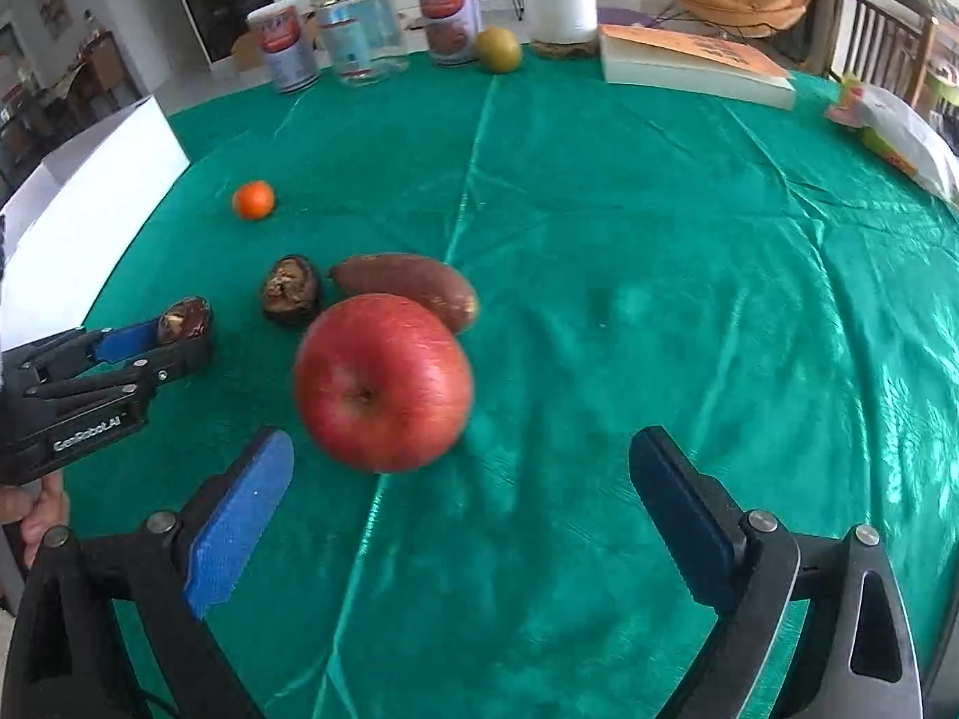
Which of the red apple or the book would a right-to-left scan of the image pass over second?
The red apple.
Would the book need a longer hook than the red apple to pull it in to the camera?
Yes.
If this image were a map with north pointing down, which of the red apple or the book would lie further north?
The red apple.
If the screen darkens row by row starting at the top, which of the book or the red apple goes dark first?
The book.
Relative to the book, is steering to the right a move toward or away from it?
Toward.
